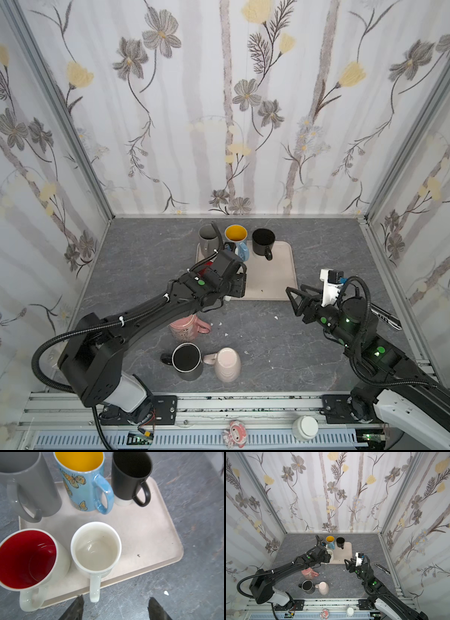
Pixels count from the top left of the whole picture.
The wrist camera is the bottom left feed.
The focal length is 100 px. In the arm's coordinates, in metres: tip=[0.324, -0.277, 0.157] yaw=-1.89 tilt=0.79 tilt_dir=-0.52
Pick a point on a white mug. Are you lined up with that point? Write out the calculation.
White mug: at (96, 550)
Spot straight below the gripper: (102, 588)
Gap right in the picture ≈ -0.017 m
Gap up in the picture ≈ 0.080 m
Picture right, in the arm's axes = (cos(yaw), sin(yaw)) = (cos(-1.89), sin(-1.89)) = (-0.314, -0.949)
Picture up, in the arm's axes = (-sin(yaw), cos(yaw)) = (0.949, -0.314)
Move = gap right × picture right + gap up × picture up = -0.017 × (-0.314, -0.949) + 0.080 × (0.949, -0.314) = (0.081, -0.009) m
Goal = tip + move = (0.324, -0.277) + (0.081, -0.009) = (0.405, -0.286) m
Distance to move = √(0.081² + (-0.009)²) = 0.081 m
Lined up (within 0.02 m)? 0.081 ≥ 0.02, so no
